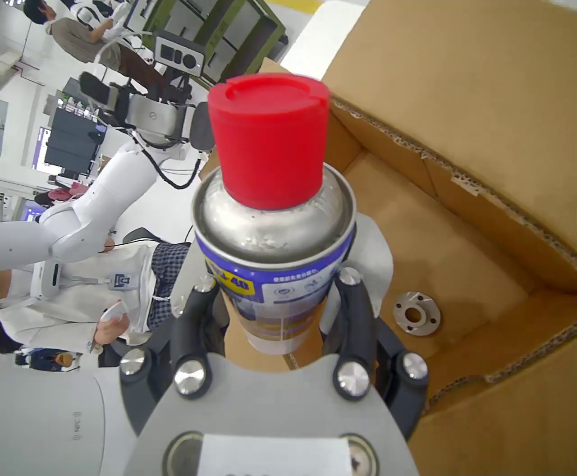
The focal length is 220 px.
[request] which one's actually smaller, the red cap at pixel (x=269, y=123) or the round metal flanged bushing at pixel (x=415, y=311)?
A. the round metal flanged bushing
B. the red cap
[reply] B
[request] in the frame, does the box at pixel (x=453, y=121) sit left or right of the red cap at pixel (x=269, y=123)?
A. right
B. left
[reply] A
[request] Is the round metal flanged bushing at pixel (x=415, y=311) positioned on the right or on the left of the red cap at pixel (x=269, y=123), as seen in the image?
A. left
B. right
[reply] B
